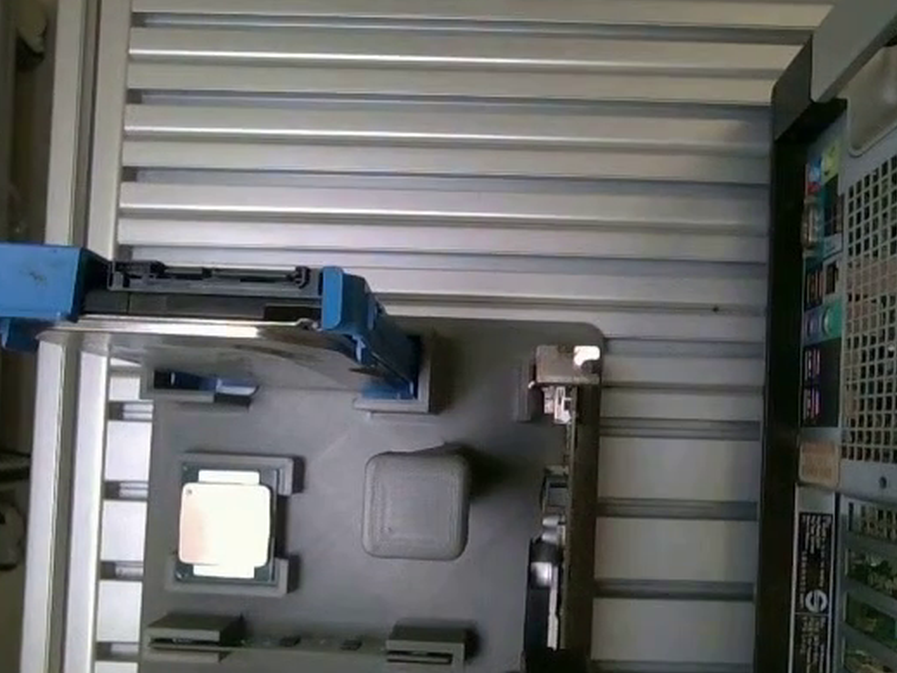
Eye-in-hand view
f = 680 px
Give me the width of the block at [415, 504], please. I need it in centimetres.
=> Close to 2.9 centimetres.
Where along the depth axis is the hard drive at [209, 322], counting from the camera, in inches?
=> About 7.2 inches from the camera.
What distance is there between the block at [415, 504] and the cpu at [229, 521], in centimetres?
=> My estimate is 16.5 centimetres.
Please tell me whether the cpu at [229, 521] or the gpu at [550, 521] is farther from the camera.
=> Farther: the cpu
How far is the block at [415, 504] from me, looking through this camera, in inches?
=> 7.4 inches from the camera.
